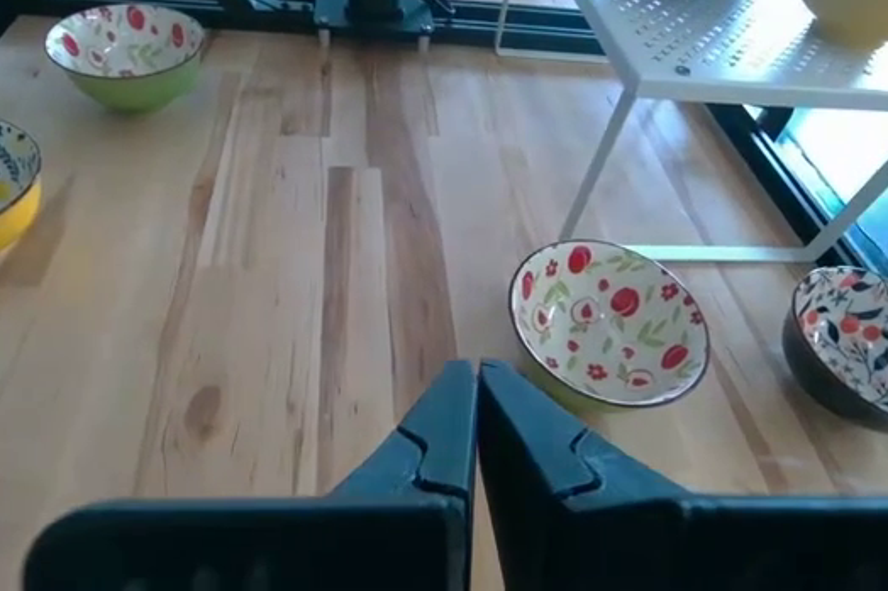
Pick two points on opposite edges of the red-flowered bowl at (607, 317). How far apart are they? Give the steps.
Physical size ≈ 12.0 cm
Opposite edges: (512, 285), (707, 363)
Size in the image = √((707 - 512)² + (363 - 285)²) = 210 px
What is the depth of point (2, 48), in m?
0.513
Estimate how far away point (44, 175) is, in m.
0.416
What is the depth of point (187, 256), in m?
0.384
